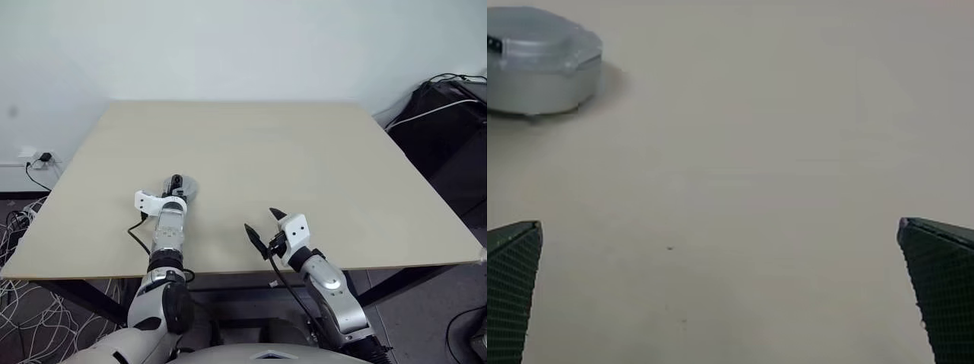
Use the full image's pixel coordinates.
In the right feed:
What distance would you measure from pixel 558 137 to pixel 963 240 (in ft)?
0.74

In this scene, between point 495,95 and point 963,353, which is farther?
point 495,95

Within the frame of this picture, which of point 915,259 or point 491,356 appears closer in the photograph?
point 491,356

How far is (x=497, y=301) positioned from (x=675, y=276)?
0.426 feet

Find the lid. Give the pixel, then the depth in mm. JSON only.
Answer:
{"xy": [522, 49], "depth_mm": 267}

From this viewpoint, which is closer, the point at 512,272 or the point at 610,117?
the point at 512,272

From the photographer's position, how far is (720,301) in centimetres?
19.3

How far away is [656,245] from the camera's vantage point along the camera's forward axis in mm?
217

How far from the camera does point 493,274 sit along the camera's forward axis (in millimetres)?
74

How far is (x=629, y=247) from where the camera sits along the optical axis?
0.21 meters

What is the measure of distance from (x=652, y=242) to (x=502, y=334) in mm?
141

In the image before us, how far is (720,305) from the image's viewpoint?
0.628ft

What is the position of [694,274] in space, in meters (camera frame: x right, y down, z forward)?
(-0.014, 0.035, 0.205)

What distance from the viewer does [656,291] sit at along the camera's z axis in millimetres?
195

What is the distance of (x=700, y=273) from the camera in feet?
0.67

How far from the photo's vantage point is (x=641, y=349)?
0.17 metres

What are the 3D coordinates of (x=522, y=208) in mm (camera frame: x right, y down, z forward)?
(-92, 12, 226)

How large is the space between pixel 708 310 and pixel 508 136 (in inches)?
5.95
